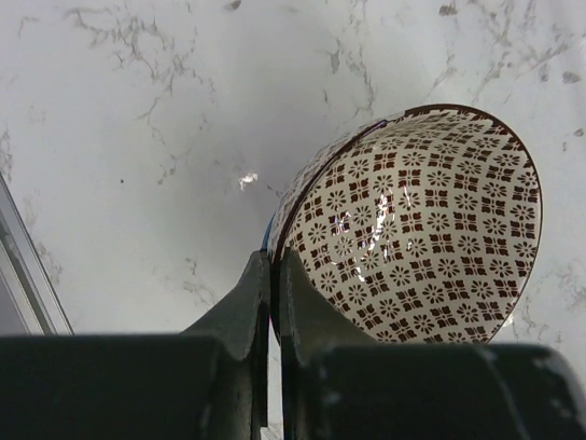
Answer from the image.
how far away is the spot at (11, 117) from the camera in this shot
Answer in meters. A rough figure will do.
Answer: approximately 0.25 meters
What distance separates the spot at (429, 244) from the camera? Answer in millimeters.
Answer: approximately 193 millimeters
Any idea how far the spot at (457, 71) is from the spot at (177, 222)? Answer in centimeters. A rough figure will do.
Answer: approximately 19 centimeters
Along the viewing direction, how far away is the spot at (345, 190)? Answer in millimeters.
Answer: approximately 184 millimeters
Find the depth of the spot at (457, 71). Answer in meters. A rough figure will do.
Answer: approximately 0.25 meters
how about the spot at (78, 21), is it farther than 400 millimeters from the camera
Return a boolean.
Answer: false
